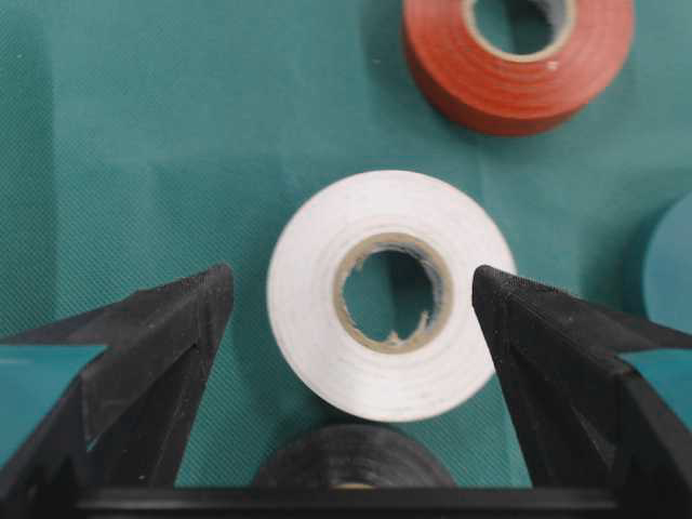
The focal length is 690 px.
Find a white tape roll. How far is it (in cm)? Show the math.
Pixel: (325, 323)
Endpoints: (360, 416), (413, 172)
Span in the image = sqrt((413 - 360)^2 + (416 - 172)^2) = 250 px
Real span: about 7.6 cm
Depth = focal length * real span / span in the image = 690 * 7.6 / 250 = 21.0 cm
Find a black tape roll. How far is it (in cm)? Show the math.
Pixel: (353, 460)
Endpoints: (269, 456), (434, 456)
Span in the image = 434 - 269 = 165 px
Real span: about 4.8 cm
Depth = focal length * real span / span in the image = 690 * 4.8 / 165 = 20.1 cm
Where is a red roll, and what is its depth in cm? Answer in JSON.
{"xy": [519, 54], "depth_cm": 23.9}
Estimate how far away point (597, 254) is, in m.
0.229
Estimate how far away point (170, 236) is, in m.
0.228
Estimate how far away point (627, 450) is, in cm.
9.0
